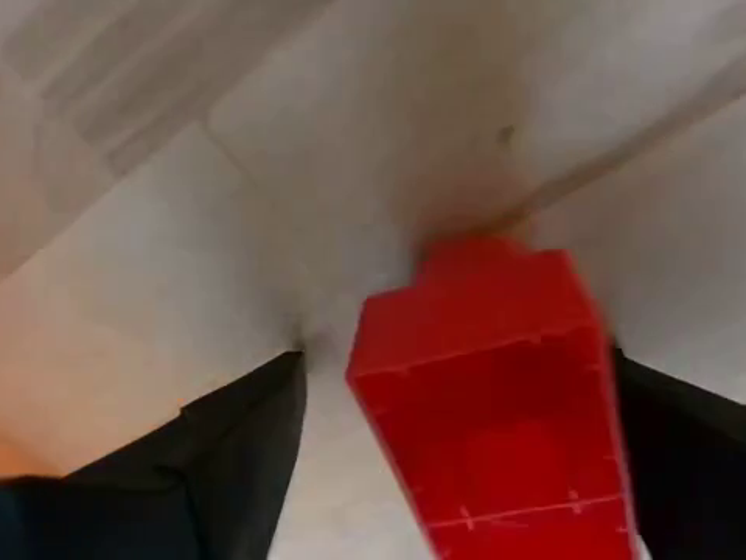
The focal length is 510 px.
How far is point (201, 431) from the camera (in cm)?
6.8
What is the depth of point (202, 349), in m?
0.114
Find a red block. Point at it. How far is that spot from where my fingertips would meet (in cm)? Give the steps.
Where the fingertips would meet: pixel (442, 367), depth ≈ 10.9 cm
Red block: pixel (479, 375), depth ≈ 6.8 cm
Ahead = object depth - fingertip depth = 6.8 - 10.9 = -4.1 cm
Right of the fingertips ≈ 0.1 cm
Down from the fingertips ≈ -0.6 cm
Total distance = sqrt(ahead^2 + right^2 + down^2) = sqrt((-4.1)^2 + 0.1^2 + (-0.6)^2) = 4.1 cm
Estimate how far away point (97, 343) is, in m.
0.115
